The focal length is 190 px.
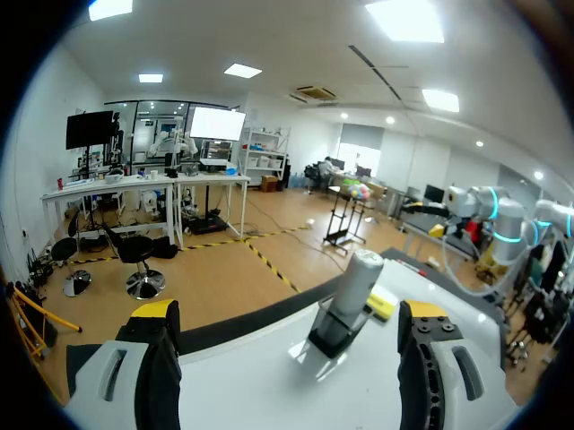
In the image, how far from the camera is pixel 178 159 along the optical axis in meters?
2.278

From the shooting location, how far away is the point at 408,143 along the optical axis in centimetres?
392.2

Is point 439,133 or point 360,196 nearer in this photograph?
point 360,196

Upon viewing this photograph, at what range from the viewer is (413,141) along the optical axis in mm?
3825

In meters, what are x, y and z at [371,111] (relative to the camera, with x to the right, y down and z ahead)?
(1.855, -2.553, 3.576)

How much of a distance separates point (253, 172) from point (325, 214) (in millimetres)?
2173

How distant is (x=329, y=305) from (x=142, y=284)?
154.6 cm

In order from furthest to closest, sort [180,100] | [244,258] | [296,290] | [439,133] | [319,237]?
[180,100]
[439,133]
[319,237]
[244,258]
[296,290]

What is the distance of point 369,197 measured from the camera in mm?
2140

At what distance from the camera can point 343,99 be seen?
359.0 centimetres

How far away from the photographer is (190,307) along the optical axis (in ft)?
3.688

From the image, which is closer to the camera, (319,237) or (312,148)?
(319,237)

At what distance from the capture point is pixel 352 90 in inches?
115.53

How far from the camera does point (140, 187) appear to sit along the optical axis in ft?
4.055

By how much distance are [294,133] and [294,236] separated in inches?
139.26

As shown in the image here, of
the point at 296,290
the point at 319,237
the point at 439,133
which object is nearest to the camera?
the point at 296,290

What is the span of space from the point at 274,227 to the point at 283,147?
10.069 feet

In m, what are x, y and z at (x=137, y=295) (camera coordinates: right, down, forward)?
(-1.163, 0.557, 1.004)

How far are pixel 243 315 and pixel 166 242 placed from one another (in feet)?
5.626

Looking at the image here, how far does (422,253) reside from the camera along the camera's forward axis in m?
2.607

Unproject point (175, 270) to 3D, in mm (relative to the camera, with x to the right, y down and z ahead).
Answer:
(-1032, 439, 1423)

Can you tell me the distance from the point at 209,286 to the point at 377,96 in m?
4.043

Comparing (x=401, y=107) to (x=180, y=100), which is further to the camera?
(x=180, y=100)
